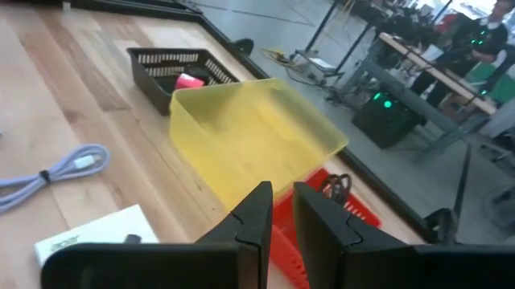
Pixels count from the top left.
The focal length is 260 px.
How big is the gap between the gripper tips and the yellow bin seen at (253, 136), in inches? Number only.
13.8
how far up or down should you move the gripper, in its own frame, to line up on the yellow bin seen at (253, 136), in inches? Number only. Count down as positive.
3.5
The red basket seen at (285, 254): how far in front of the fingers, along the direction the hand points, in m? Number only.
0.121
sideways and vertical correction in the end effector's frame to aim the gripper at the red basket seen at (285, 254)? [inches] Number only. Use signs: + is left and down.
(-0.7, 5.8)
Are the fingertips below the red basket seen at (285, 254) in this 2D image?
no
